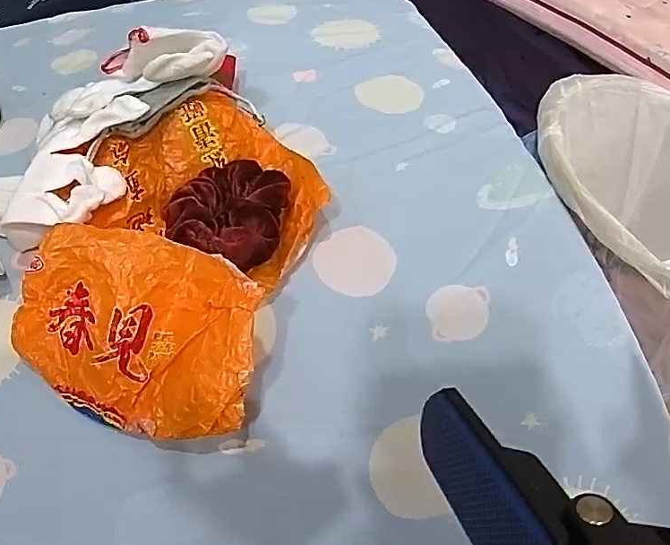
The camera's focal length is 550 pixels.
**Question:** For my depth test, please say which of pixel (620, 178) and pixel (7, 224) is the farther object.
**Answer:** pixel (620, 178)

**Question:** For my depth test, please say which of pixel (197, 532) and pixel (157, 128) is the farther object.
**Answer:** pixel (157, 128)

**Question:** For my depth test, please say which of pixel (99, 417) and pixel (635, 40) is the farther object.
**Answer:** pixel (635, 40)

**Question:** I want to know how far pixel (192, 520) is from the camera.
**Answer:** 8.4 inches

